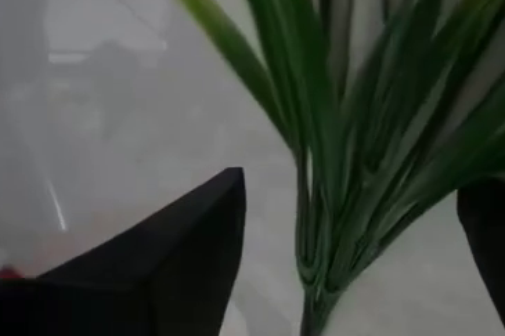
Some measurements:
How far must I push the gripper forward so the fingertips line up with the stem at (x=327, y=162)? 0.6 inches
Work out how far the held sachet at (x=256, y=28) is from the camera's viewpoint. The camera can't see the held sachet from here.
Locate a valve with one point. I can't spot any valve.
